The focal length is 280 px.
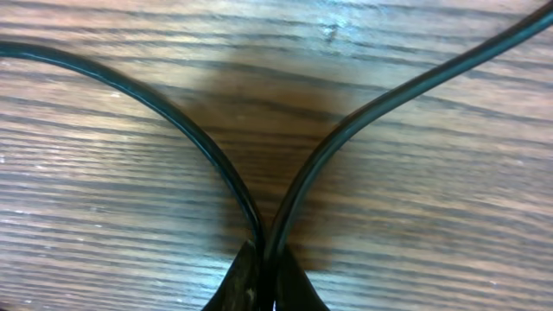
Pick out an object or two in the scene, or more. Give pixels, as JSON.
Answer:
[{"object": "thin black cables", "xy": [172, 117]}]

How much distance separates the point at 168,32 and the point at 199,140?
3.4 cm

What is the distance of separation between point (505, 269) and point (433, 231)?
1.16 inches

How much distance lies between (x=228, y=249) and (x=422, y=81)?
8.4 centimetres

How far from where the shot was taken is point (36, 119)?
93 millimetres

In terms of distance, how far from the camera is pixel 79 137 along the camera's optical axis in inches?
3.70

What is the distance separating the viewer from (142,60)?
8.8cm

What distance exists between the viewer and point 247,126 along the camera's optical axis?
9.1cm

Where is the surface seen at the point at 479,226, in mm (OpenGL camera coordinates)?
(69, -25, -94)

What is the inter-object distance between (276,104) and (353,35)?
0.03 meters

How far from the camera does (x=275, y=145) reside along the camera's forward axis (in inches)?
3.60

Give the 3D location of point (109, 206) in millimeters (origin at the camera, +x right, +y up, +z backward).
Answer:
(-58, -19, -99)

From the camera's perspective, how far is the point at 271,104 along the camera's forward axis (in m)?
0.09

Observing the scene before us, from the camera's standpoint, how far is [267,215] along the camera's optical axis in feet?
0.32

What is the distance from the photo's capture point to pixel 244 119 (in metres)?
0.09
